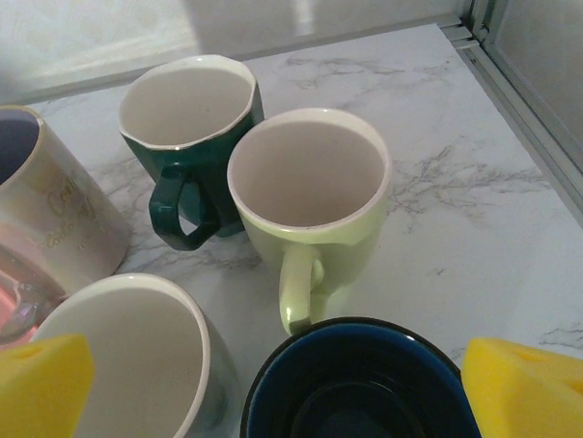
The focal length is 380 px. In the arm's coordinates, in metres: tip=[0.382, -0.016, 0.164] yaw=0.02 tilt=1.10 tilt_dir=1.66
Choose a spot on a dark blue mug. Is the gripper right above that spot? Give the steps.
Dark blue mug: pixel (352, 391)
Going straight down, the gripper lands: below the picture
Gap right in the picture: about 0.021 m
Gap up in the picture: about 0.022 m
Picture right, in the arm's axes = (cos(yaw), sin(yaw)) = (cos(0.02), sin(0.02)) = (1.000, 0.020)
Picture up, in the arm's axes = (-sin(yaw), cos(yaw)) = (-0.020, 1.000)
Move = gap right * picture right + gap up * picture up = 0.021 * (1.000, 0.020) + 0.022 * (-0.020, 1.000) = (0.021, 0.022) m
Target = tip + move = (0.382, -0.016) + (0.021, 0.022) = (0.403, 0.006) m
Distance to move = sqrt(0.021^2 + 0.022^2) = 0.030 m
Lined up (within 0.02 m)? 0.030 >= 0.02, so no
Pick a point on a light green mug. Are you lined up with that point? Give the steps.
Light green mug: pixel (309, 196)
Going straight down, the gripper lands: below the picture
Gap right in the picture: about 0.007 m
Gap up in the picture: about 0.131 m
Picture right, in the arm's axes = (cos(yaw), sin(yaw)) = (cos(0.02), sin(0.02)) = (1.000, 0.020)
Picture up, in the arm's axes = (-sin(yaw), cos(yaw)) = (-0.020, 1.000)
Move = gap right * picture right + gap up * picture up = 0.007 * (1.000, 0.020) + 0.131 * (-0.020, 1.000) = (0.004, 0.131) m
Target = tip + move = (0.382, -0.016) + (0.004, 0.131) = (0.386, 0.115) m
Distance to move = sqrt(0.004^2 + 0.131^2) = 0.131 m
Lined up (within 0.02 m)? 0.131 >= 0.02, so no
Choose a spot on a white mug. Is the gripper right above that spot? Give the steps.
White mug: pixel (125, 362)
Going straight down, the gripper lands: below the picture
Gap right in the picture: about -0.095 m
Gap up in the picture: about 0.030 m
Picture right, in the arm's axes = (cos(yaw), sin(yaw)) = (cos(0.02), sin(0.02)) = (1.000, 0.020)
Picture up, in the arm's axes = (-sin(yaw), cos(yaw)) = (-0.020, 1.000)
Move = gap right * picture right + gap up * picture up = -0.095 * (1.000, 0.020) + 0.030 * (-0.020, 1.000) = (-0.096, 0.028) m
Target = tip + move = (0.382, -0.016) + (-0.096, 0.028) = (0.286, 0.012) m
Distance to move = sqrt((-0.096)^2 + 0.028^2) = 0.100 m
Lined up (within 0.02 m)? 0.100 >= 0.02, so no
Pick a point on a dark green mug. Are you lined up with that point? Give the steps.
Dark green mug: pixel (193, 119)
Going straight down, the gripper lands: below the picture
Gap right in the picture: about -0.066 m
Gap up in the picture: about 0.174 m
Picture right, in the arm's axes = (cos(yaw), sin(yaw)) = (cos(0.02), sin(0.02)) = (1.000, 0.020)
Picture up, in the arm's axes = (-sin(yaw), cos(yaw)) = (-0.020, 1.000)
Move = gap right * picture right + gap up * picture up = -0.066 * (1.000, 0.020) + 0.174 * (-0.020, 1.000) = (-0.069, 0.173) m
Target = tip + move = (0.382, -0.016) + (-0.069, 0.173) = (0.313, 0.157) m
Distance to move = sqrt((-0.069)^2 + 0.173^2) = 0.186 m
Lined up (within 0.02 m)? 0.186 >= 0.02, so no
